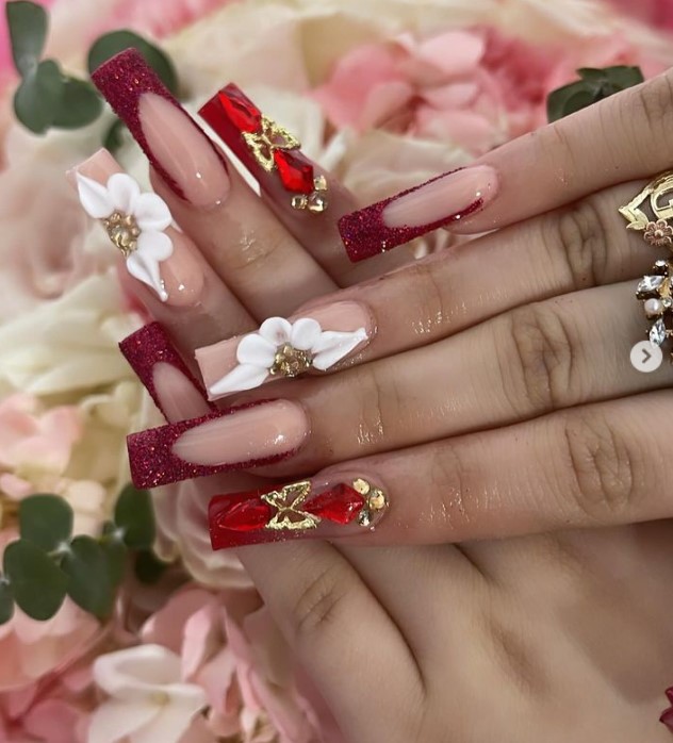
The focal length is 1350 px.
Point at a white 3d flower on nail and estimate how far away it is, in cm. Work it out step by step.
Pixel: (285, 352)
Edge pixels: (210, 386), (363, 328)
Span in pixels = √((363 − 210)² + (386 − 328)²) = 164 px
Real span ≈ 2.7 cm
Distance from the camera = focal length × real span ÷ span in pixels = 1350 × 2.7 ÷ 164 = 22.2 cm
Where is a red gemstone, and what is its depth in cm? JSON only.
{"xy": [337, 505], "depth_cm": 22.0}
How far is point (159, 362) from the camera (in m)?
0.232
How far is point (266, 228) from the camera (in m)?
0.244
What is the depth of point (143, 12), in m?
0.282
